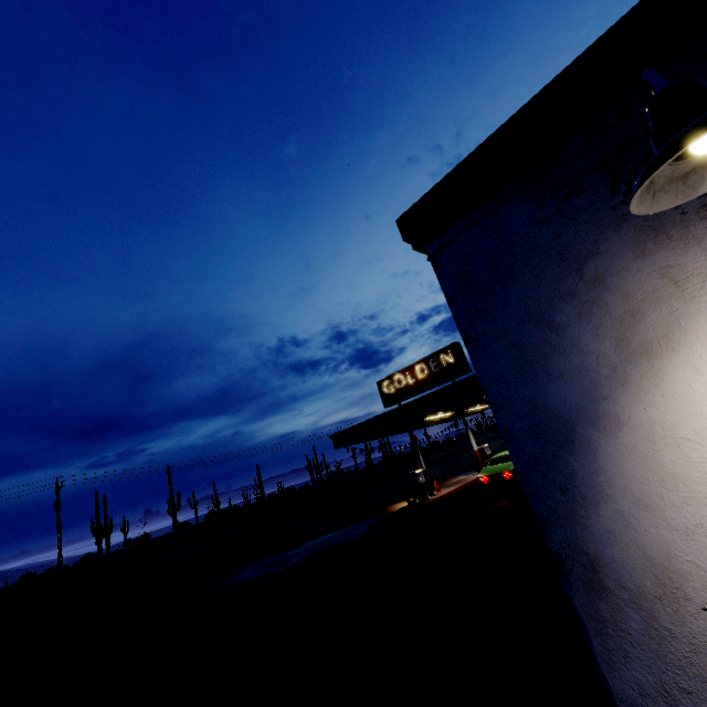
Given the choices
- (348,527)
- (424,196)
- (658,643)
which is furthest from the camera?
(348,527)

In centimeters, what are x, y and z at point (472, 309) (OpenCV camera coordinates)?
(72, -26, 214)

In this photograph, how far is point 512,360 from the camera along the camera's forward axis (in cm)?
197

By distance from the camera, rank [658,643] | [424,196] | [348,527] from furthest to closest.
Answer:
[348,527] > [424,196] > [658,643]

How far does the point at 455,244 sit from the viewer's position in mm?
2223

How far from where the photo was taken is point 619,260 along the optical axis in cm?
163

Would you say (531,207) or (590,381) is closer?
(590,381)

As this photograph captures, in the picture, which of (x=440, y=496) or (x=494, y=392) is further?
(x=440, y=496)

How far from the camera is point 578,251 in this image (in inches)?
68.9

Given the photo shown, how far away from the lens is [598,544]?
1.68m

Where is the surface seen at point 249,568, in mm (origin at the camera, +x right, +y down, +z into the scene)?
(-4640, 9549, 15711)

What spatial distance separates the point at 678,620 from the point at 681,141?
1825 mm

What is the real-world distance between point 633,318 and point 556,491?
0.91 metres

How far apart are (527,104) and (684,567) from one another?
2.27m

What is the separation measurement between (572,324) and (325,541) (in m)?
17.3

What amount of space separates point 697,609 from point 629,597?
0.75 feet

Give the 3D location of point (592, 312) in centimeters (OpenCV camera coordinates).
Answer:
(115, -20, 170)

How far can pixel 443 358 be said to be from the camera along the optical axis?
17000 mm

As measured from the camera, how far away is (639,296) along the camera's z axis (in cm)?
158

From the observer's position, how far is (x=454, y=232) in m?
2.23

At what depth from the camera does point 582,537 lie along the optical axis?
1721mm

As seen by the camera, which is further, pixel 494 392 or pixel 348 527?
pixel 348 527

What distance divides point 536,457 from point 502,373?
47 centimetres
